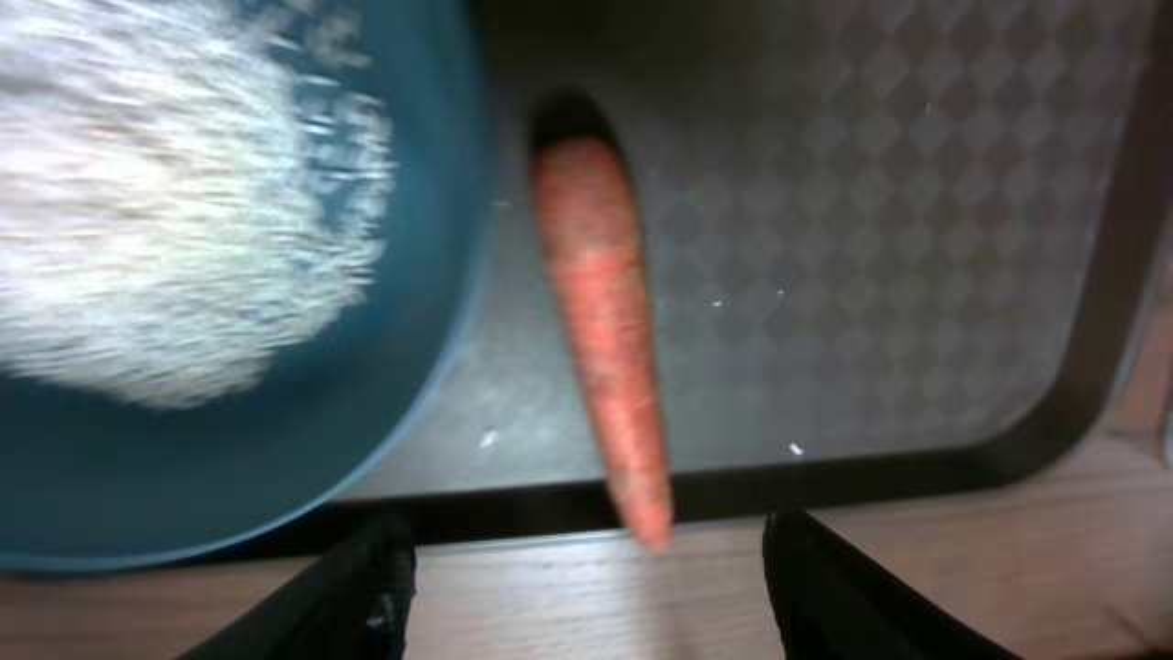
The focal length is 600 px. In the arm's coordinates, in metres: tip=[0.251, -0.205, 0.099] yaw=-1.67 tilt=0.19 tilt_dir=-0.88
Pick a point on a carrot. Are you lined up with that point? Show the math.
Carrot: at (589, 226)
Going straight down, the gripper lands at: (545, 331)
Error right in the image ≈ 0.010 m
Error up in the image ≈ 0.038 m
Image right, in the arm's axes = (cos(yaw), sin(yaw)) = (cos(-1.67), sin(-1.67)) = (-0.099, -0.995)
Image up, in the arm's axes = (-sin(yaw), cos(yaw)) = (0.995, -0.099)
Move = error right × image right + error up × image up = 0.010 × (-0.099, -0.995) + 0.038 × (0.995, -0.099) = (0.037, -0.014) m
Goal = tip + move = (0.251, -0.205) + (0.037, -0.014) = (0.288, -0.219) m
Distance to move = √(0.037² + (-0.014)²) = 0.040 m
Lined up (within 0.02 m)? 0.040 ≥ 0.02, so no
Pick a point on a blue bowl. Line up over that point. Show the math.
Blue bowl: at (140, 486)
Going straight down, the gripper lands at: (545, 331)
Error right in the image ≈ -0.117 m
Error up in the image ≈ -0.035 m
Image right, in the arm's axes = (cos(yaw), sin(yaw)) = (cos(-1.67), sin(-1.67)) = (-0.099, -0.995)
Image up, in the arm's axes = (-sin(yaw), cos(yaw)) = (0.995, -0.099)
Move = error right × image right + error up × image up = -0.117 × (-0.099, -0.995) + (-0.035) × (0.995, -0.099) = (-0.023, 0.120) m
Goal = tip + move = (0.251, -0.205) + (-0.023, 0.120) = (0.228, -0.085) m
Distance to move = √((-0.023)² + 0.120²) = 0.122 m
Lined up before the move (within 0.02 m)? 0.122 ≥ 0.02, so no
